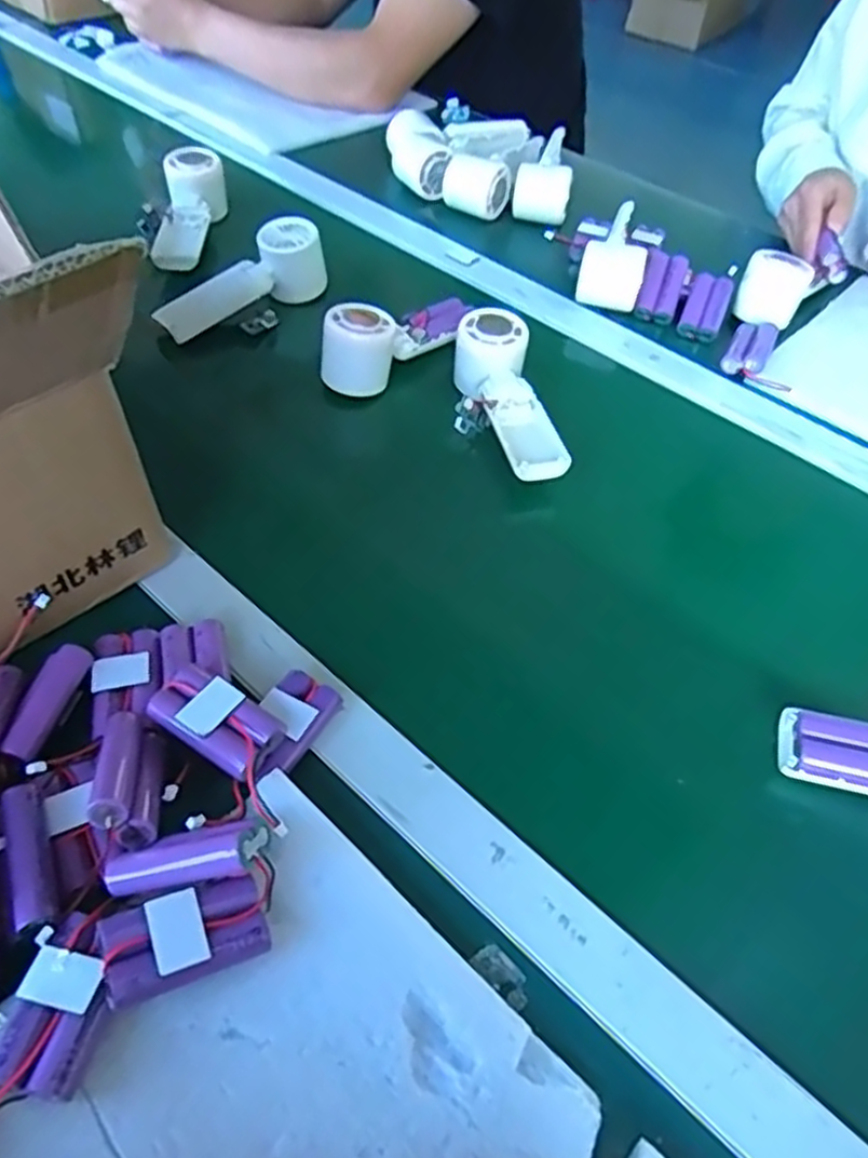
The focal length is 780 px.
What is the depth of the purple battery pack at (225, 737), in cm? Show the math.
Opposite edges: (161, 687), (262, 761)
Physical size ~ 6.5 cm
Size in the image = sqrt((262 - 161)**2 + (761 - 687)**2) = 125 px
Distance from the camera = focal length * physical size / size in the image = 780 * 6.5 / 125 = 40.6 cm
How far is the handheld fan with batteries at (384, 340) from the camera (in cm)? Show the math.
Opposite edges: (321, 342), (455, 337)
Physical size ~ 11.2 cm
Size in the image = sqrt((455 - 321)**2 + (342 - 337)**2) = 134 px
Distance from the camera = focal length * physical size / size in the image = 780 * 11.2 / 134 = 65.2 cm
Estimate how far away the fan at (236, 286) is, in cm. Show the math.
Opposite edges: (152, 316), (324, 259)
Physical size ~ 15.8 cm
Size in the image = sqrt((324 - 152)**2 + (316 - 259)**2) = 181 px
Distance from the camera = focal length * physical size / size in the image = 780 * 15.8 / 181 = 68.1 cm
